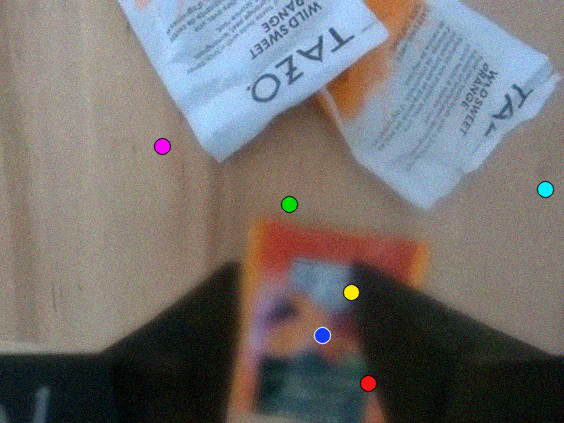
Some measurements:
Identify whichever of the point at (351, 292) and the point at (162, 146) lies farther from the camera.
the point at (162, 146)

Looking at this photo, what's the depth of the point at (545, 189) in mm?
approx. 141 millimeters

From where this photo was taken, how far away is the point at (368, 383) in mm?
approx. 144 millimeters

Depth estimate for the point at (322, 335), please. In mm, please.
approx. 141 millimeters

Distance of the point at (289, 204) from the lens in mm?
approx. 137 millimeters

